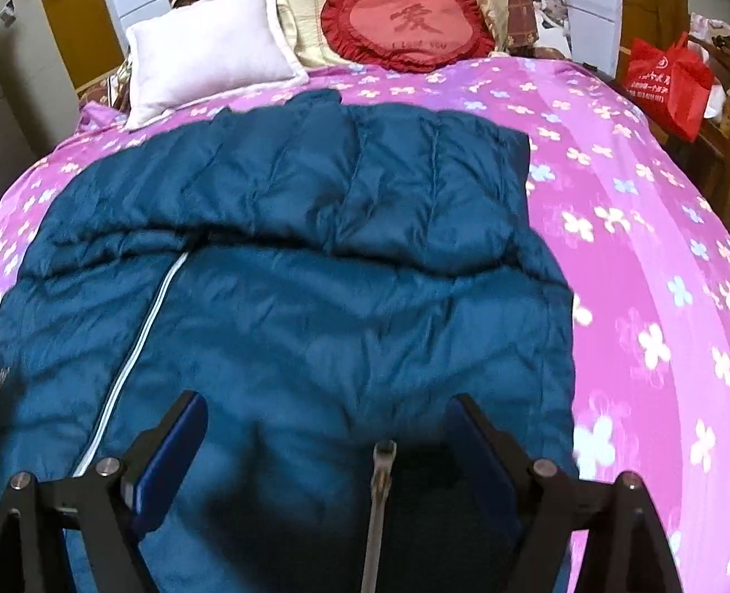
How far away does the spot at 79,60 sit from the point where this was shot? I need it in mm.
Its depth is about 742mm.
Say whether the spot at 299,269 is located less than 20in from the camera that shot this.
Yes.
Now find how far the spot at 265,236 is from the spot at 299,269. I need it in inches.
It's about 1.3in.
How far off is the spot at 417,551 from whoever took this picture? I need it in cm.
It's roughly 11.8cm from the lens.
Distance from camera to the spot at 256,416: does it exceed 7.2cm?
Yes.
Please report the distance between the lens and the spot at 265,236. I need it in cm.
Approximately 22.3cm.
